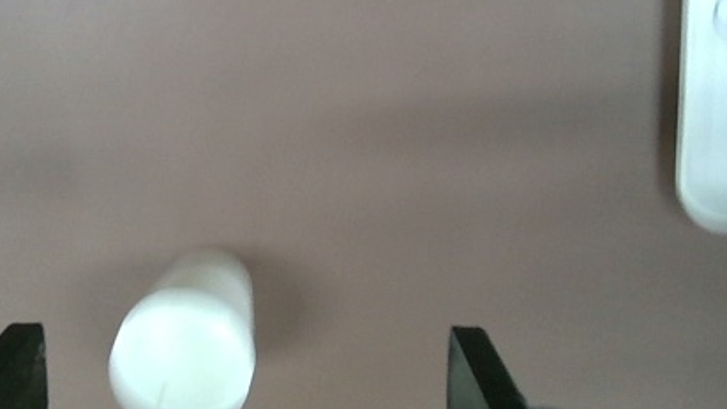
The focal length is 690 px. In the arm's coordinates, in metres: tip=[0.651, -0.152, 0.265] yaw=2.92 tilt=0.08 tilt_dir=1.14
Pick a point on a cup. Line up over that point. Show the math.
Cup: pixel (182, 351)
Spot straight below the gripper: (280, 133)
Gap right in the image ~ -0.054 m
Gap up in the image ~ -0.105 m
Image right, in the arm's axes = (cos(yaw), sin(yaw)) = (cos(2.92), sin(2.92)) = (-0.976, 0.220)
Image up, in the arm's axes = (-sin(yaw), cos(yaw)) = (-0.220, -0.976)
Move = gap right * image right + gap up * image up = -0.054 * (-0.976, 0.220) + (-0.105) * (-0.220, -0.976) = (0.076, 0.091) m
Goal = tip + move = (0.651, -0.152) + (0.076, 0.091) = (0.727, -0.061) m
Distance to move = sqrt(0.076**2 + 0.091**2) = 0.119 m
Lined up already (within 0.02 m)? 0.119 >= 0.02, so no
